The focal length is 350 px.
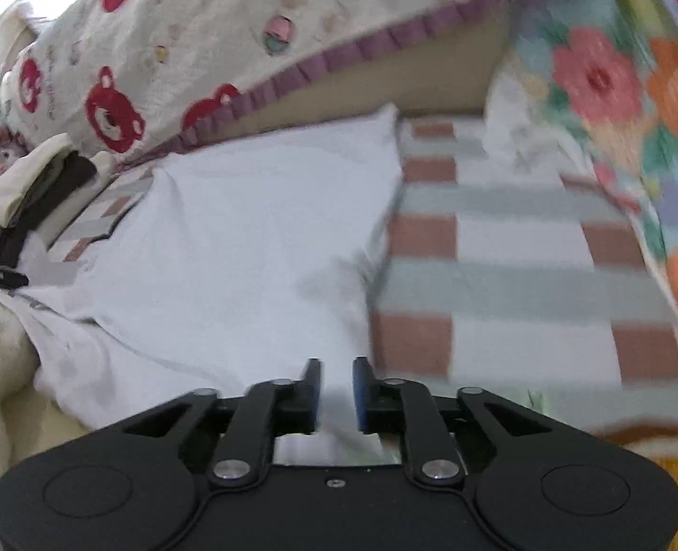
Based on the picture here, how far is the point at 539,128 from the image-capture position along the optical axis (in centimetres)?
44.1

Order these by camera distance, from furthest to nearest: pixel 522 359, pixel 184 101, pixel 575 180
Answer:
pixel 184 101 > pixel 575 180 > pixel 522 359

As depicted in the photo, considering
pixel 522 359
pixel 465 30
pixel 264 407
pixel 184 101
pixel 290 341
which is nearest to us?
pixel 264 407

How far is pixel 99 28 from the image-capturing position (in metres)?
0.56

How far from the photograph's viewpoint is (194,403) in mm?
83

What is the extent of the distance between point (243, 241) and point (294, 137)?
0.931 ft

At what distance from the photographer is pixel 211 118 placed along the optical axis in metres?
0.69

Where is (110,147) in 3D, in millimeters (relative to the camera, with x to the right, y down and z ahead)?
(-653, -375, 821)

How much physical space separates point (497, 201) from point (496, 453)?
0.36 meters

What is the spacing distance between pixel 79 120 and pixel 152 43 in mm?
406

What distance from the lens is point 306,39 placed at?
0.52m

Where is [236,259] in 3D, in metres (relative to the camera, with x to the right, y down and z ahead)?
(-0.111, -0.018, 0.374)

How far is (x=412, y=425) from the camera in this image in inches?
2.92

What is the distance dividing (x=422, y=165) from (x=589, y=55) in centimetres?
34.3

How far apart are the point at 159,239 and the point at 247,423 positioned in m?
0.46

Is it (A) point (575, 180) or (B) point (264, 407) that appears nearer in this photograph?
(B) point (264, 407)

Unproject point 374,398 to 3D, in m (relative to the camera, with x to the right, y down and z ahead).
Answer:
(0.010, 0.035, 0.098)

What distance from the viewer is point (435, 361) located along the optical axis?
25.1 centimetres

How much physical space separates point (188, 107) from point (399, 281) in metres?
0.66

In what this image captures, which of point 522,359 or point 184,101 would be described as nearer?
point 522,359

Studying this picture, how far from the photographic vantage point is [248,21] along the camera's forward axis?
518mm

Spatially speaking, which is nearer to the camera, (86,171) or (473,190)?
(473,190)

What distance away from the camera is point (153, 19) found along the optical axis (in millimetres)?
532
